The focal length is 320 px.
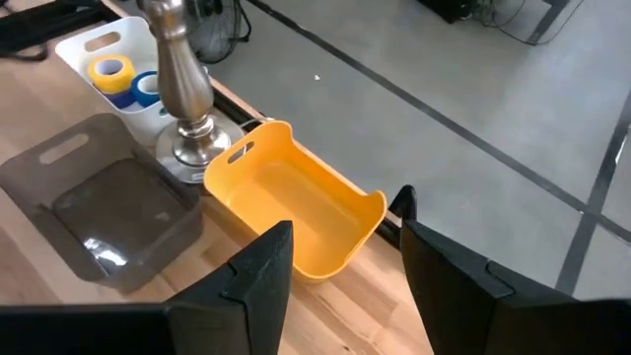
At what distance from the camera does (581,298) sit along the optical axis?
4.518 ft

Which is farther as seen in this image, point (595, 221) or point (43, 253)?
point (595, 221)

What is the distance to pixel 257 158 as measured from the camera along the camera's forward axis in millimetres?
458

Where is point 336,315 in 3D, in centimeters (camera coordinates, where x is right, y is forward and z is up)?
(1.8, 39.1, -16.9)

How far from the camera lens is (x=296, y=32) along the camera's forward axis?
216.2 centimetres

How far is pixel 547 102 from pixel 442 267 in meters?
2.59

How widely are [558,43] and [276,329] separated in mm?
3351

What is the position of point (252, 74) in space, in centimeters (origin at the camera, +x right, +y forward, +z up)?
(-40.6, 186.8, 60.5)

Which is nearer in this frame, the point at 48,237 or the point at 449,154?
the point at 48,237

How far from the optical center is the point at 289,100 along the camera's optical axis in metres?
1.80

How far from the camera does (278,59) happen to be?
1975 mm

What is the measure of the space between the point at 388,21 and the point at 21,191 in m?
2.52

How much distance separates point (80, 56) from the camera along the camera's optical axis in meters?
0.48

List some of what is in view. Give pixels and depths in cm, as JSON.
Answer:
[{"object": "blue roll", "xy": [148, 88], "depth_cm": 48.4}]

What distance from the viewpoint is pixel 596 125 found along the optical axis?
206.3 cm

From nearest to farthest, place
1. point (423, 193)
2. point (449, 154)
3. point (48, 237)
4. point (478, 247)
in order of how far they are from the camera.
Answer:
point (48, 237)
point (478, 247)
point (423, 193)
point (449, 154)

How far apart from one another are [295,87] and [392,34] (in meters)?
0.96

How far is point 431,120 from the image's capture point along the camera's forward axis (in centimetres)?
186.8
